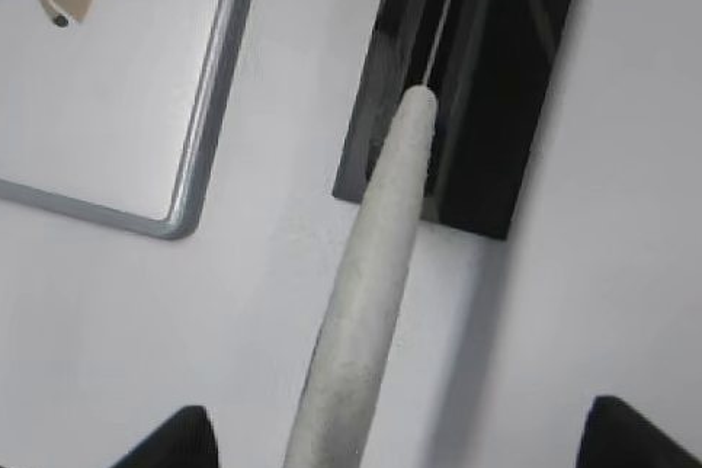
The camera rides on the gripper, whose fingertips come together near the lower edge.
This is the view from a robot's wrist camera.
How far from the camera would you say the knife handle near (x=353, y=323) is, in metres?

0.170 m.

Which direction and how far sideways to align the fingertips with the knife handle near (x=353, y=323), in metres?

0.010 m to the left.

